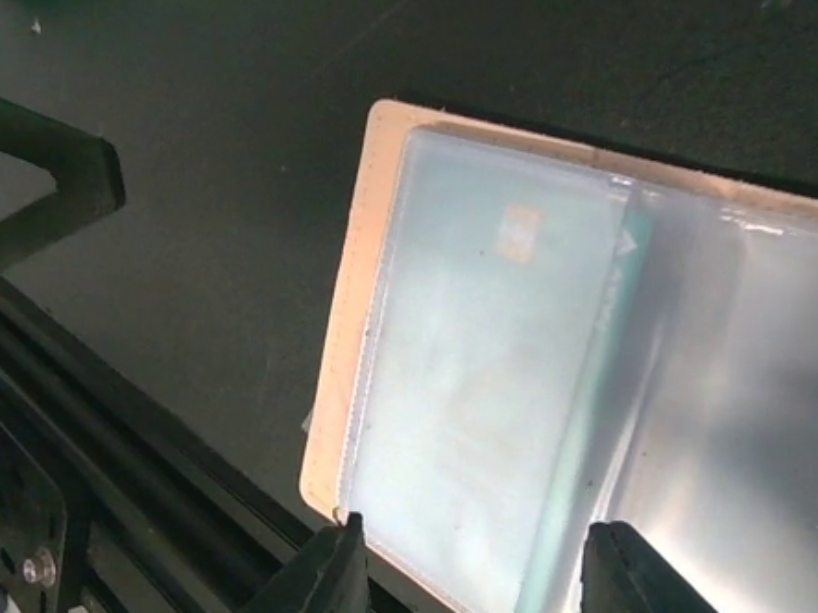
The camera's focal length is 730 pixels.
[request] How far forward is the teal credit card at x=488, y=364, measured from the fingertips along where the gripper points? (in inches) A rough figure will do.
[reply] 2 inches or so.
